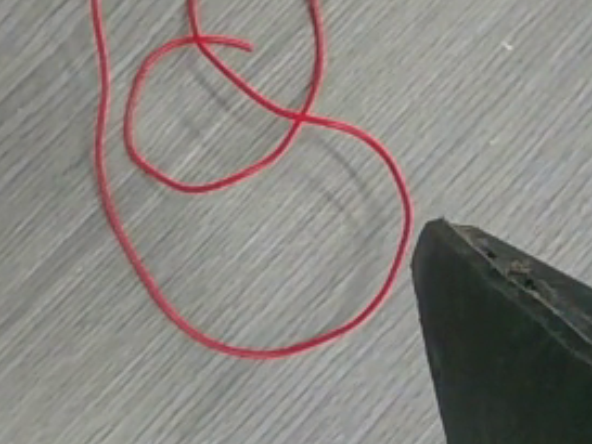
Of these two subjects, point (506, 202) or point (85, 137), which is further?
point (506, 202)

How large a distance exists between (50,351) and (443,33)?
165 mm

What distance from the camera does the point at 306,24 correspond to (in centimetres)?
30.6

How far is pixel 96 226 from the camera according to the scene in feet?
0.965

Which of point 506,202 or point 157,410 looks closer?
point 157,410

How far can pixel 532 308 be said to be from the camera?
0.362 ft

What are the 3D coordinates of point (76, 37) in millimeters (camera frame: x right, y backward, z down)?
(-70, -290, -59)

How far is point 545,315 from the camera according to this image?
0.108m

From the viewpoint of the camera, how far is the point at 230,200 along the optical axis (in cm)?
30.3

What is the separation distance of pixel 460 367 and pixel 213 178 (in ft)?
0.581

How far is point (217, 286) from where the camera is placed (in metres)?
0.303

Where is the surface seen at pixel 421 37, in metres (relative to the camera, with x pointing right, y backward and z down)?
(0.041, -0.315, -0.062)

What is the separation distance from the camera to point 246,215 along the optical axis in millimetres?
304

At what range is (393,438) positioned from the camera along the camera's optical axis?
1.042ft

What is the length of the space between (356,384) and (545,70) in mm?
122

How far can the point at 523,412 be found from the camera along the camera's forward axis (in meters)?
0.115

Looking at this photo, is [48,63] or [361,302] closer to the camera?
[48,63]

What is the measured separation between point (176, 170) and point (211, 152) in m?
0.013

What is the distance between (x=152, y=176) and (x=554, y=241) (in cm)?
13.5

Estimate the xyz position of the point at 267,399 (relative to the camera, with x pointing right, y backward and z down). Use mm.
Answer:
(-10, -308, 56)

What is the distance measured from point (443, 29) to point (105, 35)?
0.112 meters
